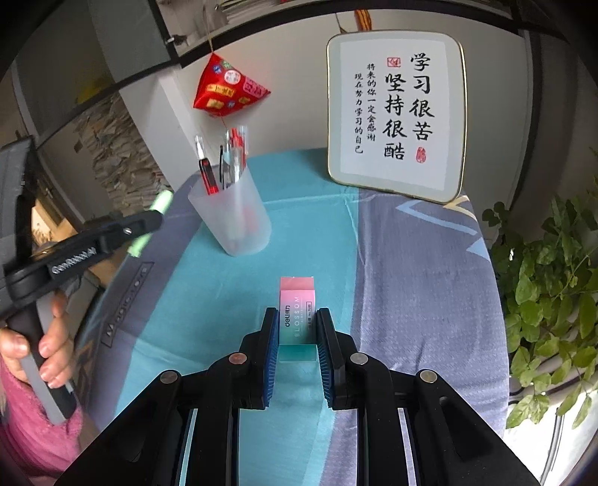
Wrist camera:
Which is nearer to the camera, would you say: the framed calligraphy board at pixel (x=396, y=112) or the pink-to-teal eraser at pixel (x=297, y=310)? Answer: pink-to-teal eraser
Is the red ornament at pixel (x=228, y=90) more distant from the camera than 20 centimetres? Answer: yes
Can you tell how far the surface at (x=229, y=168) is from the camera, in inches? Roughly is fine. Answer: 9
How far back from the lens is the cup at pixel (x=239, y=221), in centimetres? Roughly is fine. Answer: 24
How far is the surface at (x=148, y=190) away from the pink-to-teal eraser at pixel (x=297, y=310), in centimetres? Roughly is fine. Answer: 130
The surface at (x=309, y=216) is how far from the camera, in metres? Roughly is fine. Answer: 0.30
